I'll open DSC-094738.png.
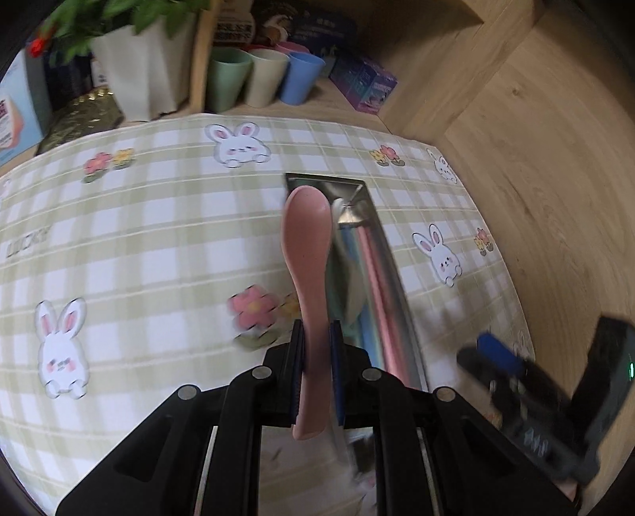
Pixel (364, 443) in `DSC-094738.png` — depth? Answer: The range from the camera to pixel (364, 443) in `DSC-094738.png` is 18.1cm.
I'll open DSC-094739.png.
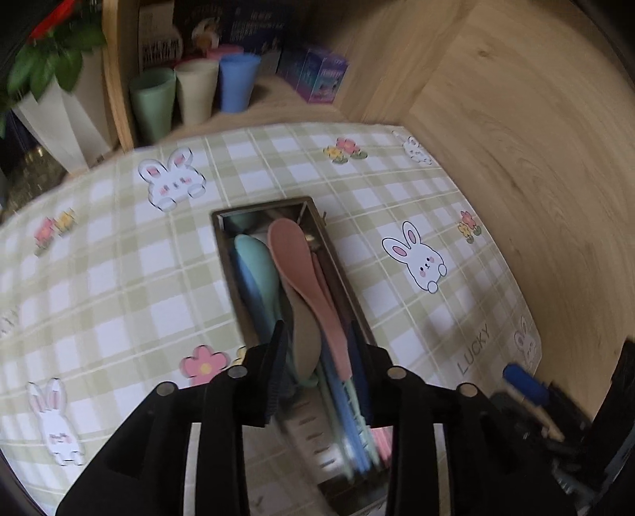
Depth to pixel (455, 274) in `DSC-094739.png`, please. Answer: Looking through the camera, pixel (455, 274) in `DSC-094739.png` is about 30.4cm away.
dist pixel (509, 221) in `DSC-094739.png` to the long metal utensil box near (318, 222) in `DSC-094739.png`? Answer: The Euclidean distance from pixel (509, 221) in `DSC-094739.png` to the long metal utensil box near (318, 222) in `DSC-094739.png` measures 38.2cm.
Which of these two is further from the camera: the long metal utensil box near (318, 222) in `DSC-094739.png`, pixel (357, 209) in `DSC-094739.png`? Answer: Comparing how far the long metal utensil box near (318, 222) in `DSC-094739.png` and pixel (357, 209) in `DSC-094739.png` are from the camera, the farther is pixel (357, 209) in `DSC-094739.png`.
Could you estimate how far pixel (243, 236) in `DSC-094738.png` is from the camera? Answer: The distance between the lens and pixel (243, 236) in `DSC-094738.png` is 23.2cm.
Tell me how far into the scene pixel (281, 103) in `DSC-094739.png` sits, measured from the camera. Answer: Seen from the camera, pixel (281, 103) in `DSC-094739.png` lies at a depth of 41.8cm.
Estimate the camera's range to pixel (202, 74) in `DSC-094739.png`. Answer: The depth at pixel (202, 74) in `DSC-094739.png` is 24.7cm.
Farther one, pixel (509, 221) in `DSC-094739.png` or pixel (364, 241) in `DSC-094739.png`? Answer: Of the pair pixel (509, 221) in `DSC-094739.png` and pixel (364, 241) in `DSC-094739.png`, the one farther out is pixel (509, 221) in `DSC-094739.png`.
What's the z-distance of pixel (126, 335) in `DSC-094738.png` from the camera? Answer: Relative to the camera, pixel (126, 335) in `DSC-094738.png` sits at a depth of 15.3cm.
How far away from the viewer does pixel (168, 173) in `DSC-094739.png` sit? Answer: Seen from the camera, pixel (168, 173) in `DSC-094739.png` lies at a depth of 24.6cm.
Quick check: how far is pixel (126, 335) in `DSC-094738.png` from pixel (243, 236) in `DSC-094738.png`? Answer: The real-world distance between pixel (126, 335) in `DSC-094738.png` and pixel (243, 236) in `DSC-094738.png` is approximately 14.8cm.
